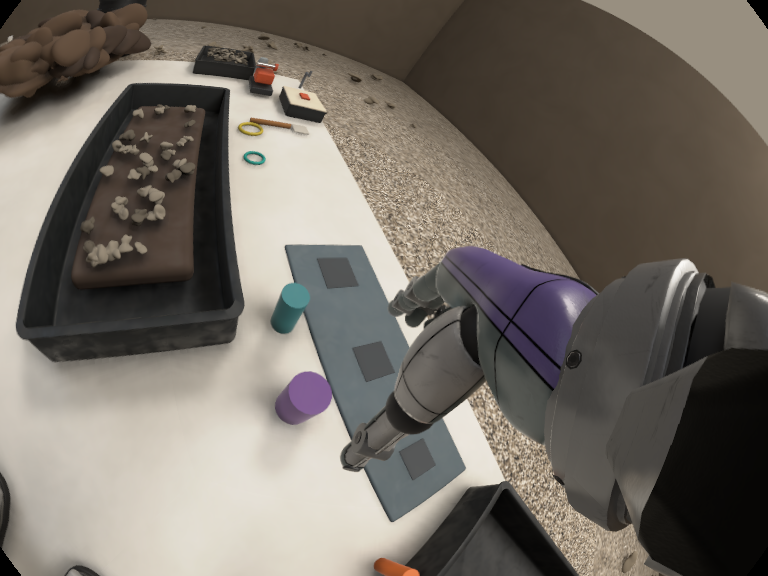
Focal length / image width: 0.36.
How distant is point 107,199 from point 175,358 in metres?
0.317

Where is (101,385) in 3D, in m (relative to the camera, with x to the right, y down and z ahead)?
(-0.397, 0.137, 0.229)

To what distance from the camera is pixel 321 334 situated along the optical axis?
47.8 centimetres

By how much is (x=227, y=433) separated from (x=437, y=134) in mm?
2227

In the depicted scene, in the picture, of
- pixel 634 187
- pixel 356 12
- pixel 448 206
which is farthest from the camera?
pixel 356 12

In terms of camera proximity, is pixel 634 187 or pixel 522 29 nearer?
pixel 634 187

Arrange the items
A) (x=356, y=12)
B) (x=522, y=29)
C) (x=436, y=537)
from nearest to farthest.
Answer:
(x=436, y=537) → (x=522, y=29) → (x=356, y=12)

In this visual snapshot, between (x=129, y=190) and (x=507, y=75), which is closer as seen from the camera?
(x=129, y=190)

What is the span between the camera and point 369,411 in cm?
44.0

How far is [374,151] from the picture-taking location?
1.080m

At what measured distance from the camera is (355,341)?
50.7cm

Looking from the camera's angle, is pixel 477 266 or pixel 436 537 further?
pixel 436 537

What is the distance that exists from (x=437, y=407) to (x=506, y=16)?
3801mm

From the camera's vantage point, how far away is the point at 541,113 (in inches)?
75.68

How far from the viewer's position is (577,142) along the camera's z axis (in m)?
1.733

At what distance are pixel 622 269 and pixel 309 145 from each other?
2256 mm

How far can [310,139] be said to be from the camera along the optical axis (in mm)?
866

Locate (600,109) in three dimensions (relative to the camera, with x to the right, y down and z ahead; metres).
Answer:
(1.810, -1.492, 1.488)

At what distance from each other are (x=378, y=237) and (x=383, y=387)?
402 mm

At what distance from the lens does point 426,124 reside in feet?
6.438

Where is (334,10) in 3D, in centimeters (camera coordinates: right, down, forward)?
(-55.3, -310.1, 197.8)

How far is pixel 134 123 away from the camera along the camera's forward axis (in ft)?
1.332

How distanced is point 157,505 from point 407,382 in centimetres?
39.9
